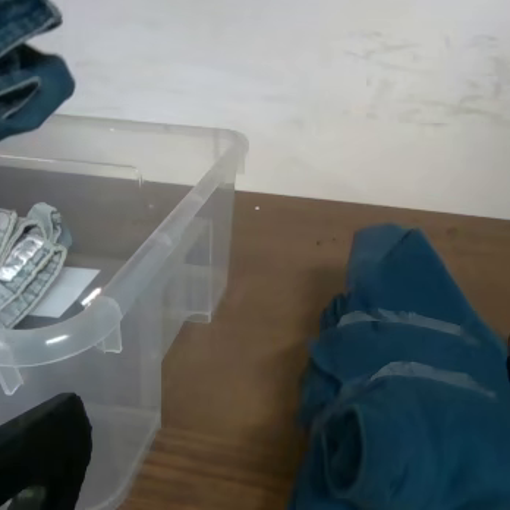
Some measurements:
Which side edge of the image is the container at pixel 135,179 not close to, left or right?
Answer:
right
Pulling the teal garment at pixel 425,443 toward the side edge of the photo it's closest to: left or right?
Answer:
right
To tow the teal garment at pixel 425,443 further from the centre of the photo, which side of it should the rope be tied to, right or left?
Answer:
right
